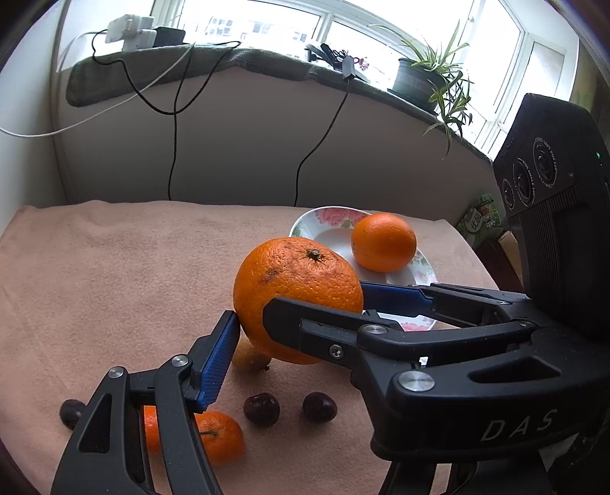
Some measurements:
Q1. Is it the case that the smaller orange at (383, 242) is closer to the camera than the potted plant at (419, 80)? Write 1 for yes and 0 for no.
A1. 1

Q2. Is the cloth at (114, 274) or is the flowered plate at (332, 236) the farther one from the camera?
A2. The flowered plate.

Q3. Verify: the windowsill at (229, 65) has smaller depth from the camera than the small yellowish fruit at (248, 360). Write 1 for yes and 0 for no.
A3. 0

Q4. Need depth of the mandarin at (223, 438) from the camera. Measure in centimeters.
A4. 9.5 cm.

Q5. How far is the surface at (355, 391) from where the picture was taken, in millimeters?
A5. 163 mm.

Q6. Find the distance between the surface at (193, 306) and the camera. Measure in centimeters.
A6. 17.7 cm.

